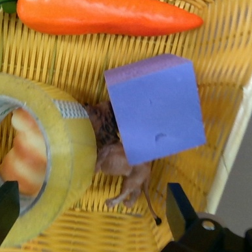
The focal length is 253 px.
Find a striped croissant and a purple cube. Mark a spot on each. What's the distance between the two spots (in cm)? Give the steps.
Striped croissant: pixel (25, 154), depth ≈ 20.6 cm
Purple cube: pixel (155, 109), depth ≈ 17.2 cm
Gap across the image ≈ 10.8 cm
Depth gap = 20.6 - 17.2 = 3.4 cm
Straight-line distance = √(gap across the image² + depth gap²) = √(10.8² + 3.4²) = 11.3 cm
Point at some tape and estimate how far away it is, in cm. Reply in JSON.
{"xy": [11, 154], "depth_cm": 21.5}
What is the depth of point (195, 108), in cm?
17.1
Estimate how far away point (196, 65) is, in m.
0.217
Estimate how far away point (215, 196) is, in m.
0.189
